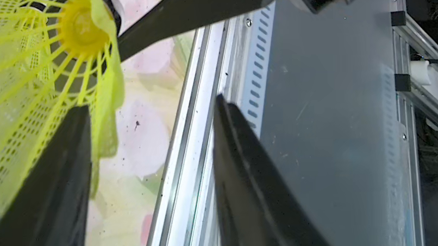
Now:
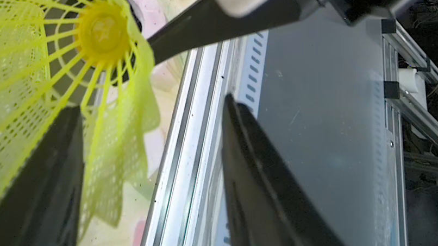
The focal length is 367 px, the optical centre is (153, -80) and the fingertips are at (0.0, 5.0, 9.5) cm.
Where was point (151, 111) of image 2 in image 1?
[121, 97]
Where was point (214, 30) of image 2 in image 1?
[183, 20]
